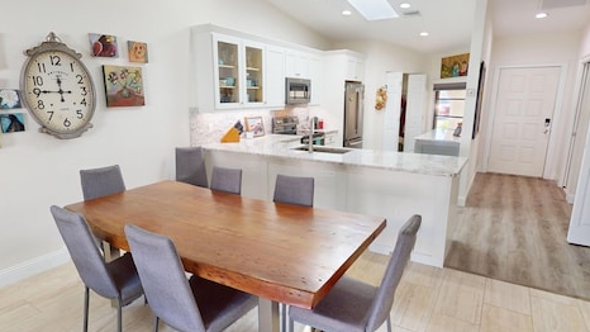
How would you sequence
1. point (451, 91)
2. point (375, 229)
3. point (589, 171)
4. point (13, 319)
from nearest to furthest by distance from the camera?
point (375, 229), point (13, 319), point (589, 171), point (451, 91)

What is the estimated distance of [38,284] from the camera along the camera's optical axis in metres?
2.57

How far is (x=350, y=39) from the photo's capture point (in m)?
6.57

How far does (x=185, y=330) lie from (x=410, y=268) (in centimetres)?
201

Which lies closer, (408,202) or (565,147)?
(408,202)

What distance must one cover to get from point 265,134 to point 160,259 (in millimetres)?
3693

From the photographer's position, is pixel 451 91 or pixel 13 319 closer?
pixel 13 319

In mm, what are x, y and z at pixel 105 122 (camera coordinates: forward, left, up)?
(3056, 1773, 407)

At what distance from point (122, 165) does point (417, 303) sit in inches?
114

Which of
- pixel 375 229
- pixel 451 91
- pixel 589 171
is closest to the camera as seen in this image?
pixel 375 229

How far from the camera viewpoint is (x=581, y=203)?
321 cm

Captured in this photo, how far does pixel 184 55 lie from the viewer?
12.0 ft

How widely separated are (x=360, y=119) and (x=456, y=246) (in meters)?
3.69

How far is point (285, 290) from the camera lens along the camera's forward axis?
126 cm

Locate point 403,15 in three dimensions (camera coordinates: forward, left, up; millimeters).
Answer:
(4988, -1612, 2243)

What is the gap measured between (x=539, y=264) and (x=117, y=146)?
4.01 meters

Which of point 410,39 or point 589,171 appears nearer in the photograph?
point 589,171

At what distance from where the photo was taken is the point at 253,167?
12.2 feet

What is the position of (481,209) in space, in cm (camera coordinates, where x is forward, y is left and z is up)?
(430, -241, -57)

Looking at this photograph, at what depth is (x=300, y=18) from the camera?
17.7 ft

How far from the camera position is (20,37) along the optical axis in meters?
2.44

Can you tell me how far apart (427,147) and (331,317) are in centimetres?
376

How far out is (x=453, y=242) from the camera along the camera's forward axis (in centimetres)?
331
